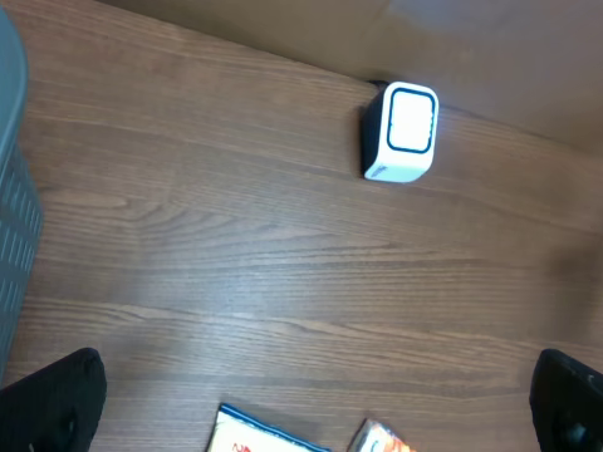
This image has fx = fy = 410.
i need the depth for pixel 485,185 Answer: 68.8 centimeters
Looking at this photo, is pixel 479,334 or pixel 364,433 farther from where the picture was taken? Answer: Pixel 479,334
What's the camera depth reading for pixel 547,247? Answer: 71.1 centimeters
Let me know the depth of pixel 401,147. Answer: 55.6 centimeters
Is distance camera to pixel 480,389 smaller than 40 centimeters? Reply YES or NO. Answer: NO
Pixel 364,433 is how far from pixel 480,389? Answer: 20.5 centimeters
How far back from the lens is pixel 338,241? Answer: 57.0 centimeters
